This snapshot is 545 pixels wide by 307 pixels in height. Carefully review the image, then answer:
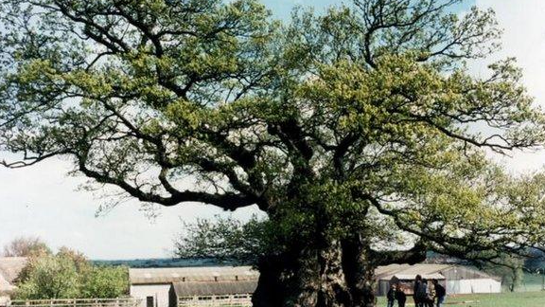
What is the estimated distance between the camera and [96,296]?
76.5 meters

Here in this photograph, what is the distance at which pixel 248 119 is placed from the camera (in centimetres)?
2792

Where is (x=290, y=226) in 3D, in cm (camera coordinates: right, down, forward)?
(76, 302, 2547)

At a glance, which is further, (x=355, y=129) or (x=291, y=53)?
(x=291, y=53)

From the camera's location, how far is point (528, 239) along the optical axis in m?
28.3

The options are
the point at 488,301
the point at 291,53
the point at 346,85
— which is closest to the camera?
the point at 346,85

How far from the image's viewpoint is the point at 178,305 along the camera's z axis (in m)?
71.2

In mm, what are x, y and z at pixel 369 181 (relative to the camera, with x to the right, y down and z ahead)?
(4112, 1183, 26238)

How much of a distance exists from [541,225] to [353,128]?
11.0m

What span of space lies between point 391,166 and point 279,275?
8.27 meters

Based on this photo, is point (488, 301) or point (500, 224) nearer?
point (500, 224)

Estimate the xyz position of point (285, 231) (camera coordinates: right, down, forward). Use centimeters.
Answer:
(53, 321, 2546)

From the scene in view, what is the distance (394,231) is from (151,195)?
1250 cm

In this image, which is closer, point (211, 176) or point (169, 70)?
point (169, 70)

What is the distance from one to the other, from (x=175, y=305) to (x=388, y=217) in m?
53.5

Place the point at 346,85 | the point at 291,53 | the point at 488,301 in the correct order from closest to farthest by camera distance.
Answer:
the point at 346,85 < the point at 291,53 < the point at 488,301

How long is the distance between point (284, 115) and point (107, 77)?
8000mm

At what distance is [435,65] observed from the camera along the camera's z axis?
32022 millimetres

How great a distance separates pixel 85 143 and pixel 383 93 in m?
13.9

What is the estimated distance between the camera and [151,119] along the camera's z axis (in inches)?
1076

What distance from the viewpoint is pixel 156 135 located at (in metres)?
28.2

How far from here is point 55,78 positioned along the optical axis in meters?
25.8

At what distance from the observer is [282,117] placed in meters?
27.8
